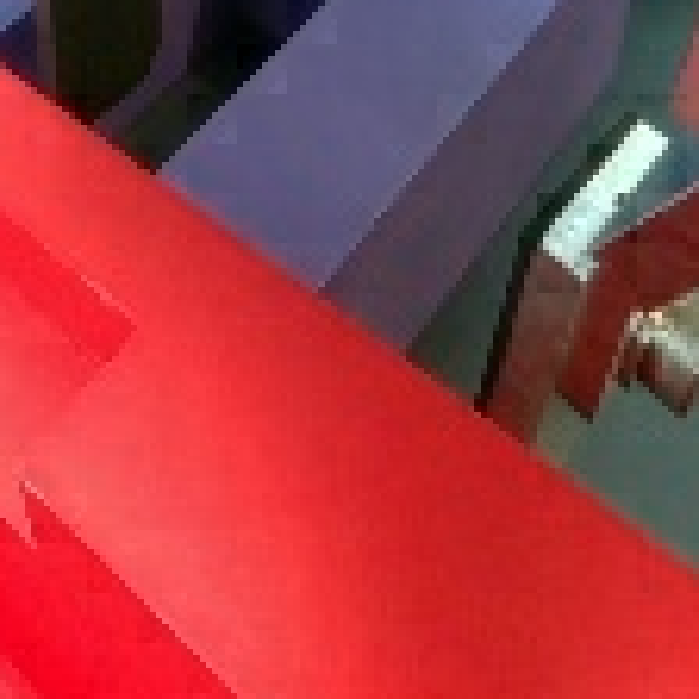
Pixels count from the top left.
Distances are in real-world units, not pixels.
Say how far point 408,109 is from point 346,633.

8.6 centimetres

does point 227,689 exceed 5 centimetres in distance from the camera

Yes

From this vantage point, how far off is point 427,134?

14.9 centimetres

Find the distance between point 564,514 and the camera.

8.5 centimetres

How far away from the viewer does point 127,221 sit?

10.2 centimetres

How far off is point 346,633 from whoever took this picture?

7.8 centimetres

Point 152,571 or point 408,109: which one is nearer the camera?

Point 152,571

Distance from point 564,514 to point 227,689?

3.1 centimetres

